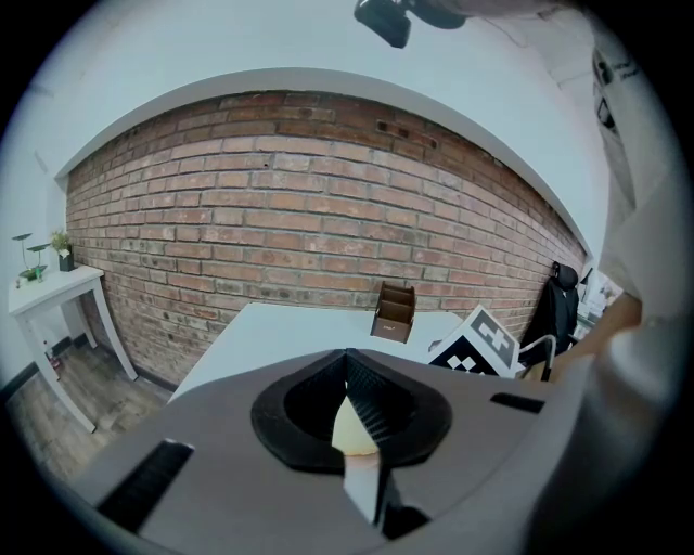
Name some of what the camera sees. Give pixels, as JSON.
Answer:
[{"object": "bread", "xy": [350, 429]}]

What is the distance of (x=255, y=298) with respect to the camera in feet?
1.665

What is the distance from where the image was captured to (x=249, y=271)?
1.585 ft

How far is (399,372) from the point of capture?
75 mm

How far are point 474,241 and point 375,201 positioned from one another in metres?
0.444

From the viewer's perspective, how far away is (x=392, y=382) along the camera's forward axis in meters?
0.066

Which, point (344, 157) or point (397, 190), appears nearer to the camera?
point (344, 157)

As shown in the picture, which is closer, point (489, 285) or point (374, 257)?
point (374, 257)

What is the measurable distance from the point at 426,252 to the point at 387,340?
0.336 meters

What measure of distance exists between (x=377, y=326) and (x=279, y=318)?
0.280m

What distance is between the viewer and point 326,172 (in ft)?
1.432

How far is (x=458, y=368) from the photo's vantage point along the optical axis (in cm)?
10.7

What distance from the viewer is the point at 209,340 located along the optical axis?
527 mm

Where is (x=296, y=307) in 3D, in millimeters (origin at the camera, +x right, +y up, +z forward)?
(-164, -109, 526)

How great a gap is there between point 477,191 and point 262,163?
2.546 ft

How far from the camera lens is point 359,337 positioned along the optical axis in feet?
1.360

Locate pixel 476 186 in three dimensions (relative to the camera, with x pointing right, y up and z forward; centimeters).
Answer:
(51.5, 34.7, 49.8)
